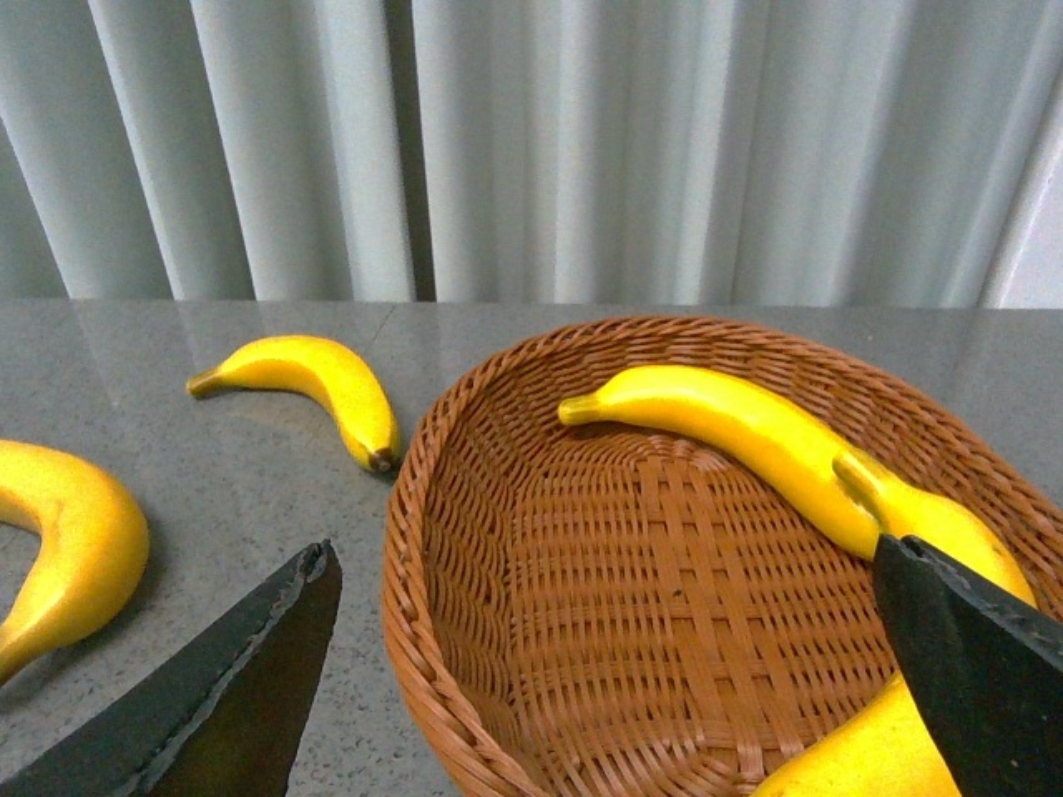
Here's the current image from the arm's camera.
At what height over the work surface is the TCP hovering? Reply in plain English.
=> The drop is 6.2 in.
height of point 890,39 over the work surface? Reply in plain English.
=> Its height is 8.6 in.
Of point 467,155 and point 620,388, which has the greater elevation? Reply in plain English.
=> Point 467,155 is higher.
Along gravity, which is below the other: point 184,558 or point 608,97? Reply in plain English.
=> It's point 184,558.
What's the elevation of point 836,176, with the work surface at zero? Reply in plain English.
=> It's 4.4 in up.
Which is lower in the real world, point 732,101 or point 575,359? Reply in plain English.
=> Point 575,359 is lower.
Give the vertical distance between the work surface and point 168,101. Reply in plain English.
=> It's 6.8 in up.
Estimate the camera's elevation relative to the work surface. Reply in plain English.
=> It's 8.9 in up.
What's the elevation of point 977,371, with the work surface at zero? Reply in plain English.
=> It's 0.0 in up.
